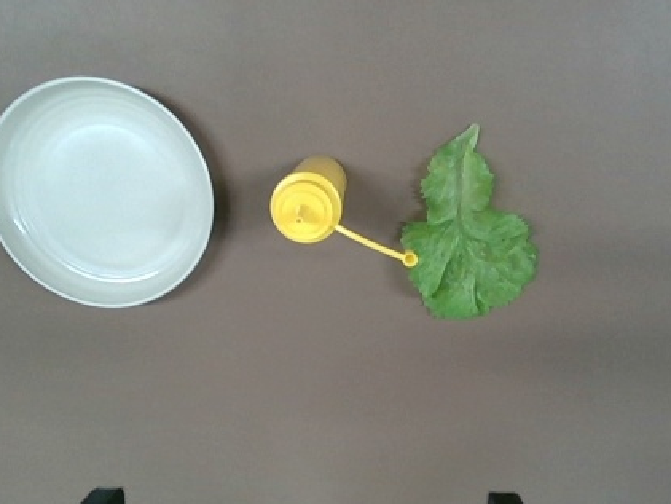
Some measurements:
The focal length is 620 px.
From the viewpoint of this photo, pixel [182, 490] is 0.634 meters away.
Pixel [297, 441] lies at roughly 0.614 meters from the camera.
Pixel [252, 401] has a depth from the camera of 0.604 meters.
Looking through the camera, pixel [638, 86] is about 0.516 meters away.
